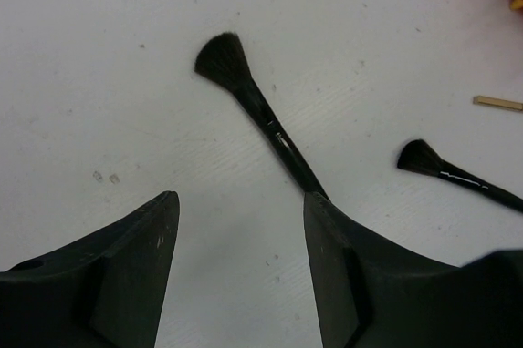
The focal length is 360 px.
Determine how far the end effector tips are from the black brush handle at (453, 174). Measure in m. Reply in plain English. 0.204 meters from the fingertips.
